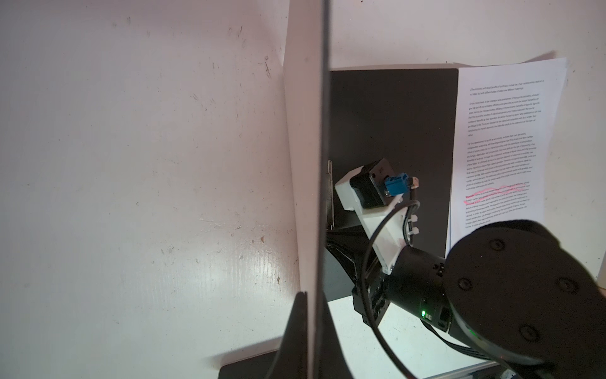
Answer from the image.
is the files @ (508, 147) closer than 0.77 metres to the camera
yes

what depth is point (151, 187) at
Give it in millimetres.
238 millimetres

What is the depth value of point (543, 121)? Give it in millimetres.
377 millimetres

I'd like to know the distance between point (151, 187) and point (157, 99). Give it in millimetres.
89 millimetres

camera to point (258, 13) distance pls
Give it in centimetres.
23.5 centimetres

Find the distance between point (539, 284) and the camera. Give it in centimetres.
10.3 centimetres

